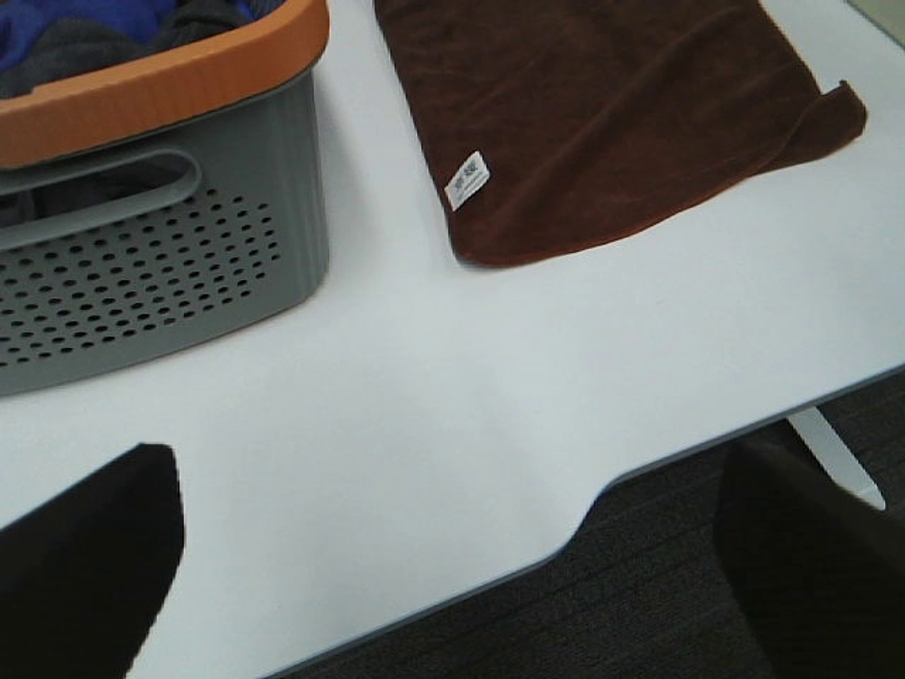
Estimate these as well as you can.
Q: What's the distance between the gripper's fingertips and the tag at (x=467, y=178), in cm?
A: About 36.2 cm from the tag at (x=467, y=178).
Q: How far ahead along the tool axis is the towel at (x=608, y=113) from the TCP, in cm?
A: It's 42.9 cm.
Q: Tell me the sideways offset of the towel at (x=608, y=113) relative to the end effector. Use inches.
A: 4.8 in to the right, more or less.
